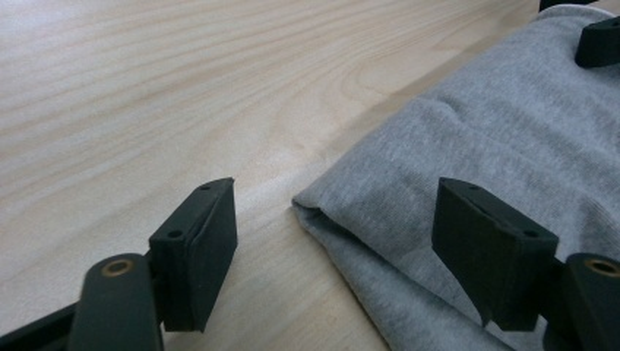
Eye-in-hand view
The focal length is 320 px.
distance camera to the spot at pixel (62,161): 4.4 in
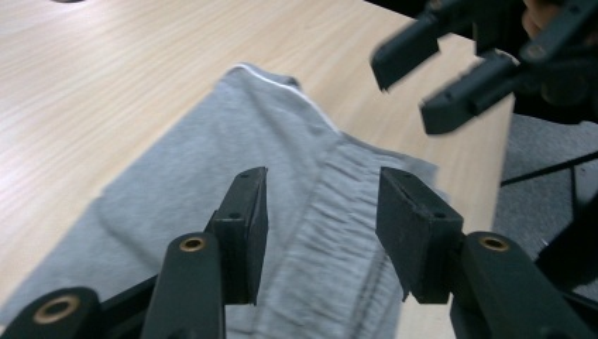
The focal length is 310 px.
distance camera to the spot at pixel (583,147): 48.0 in
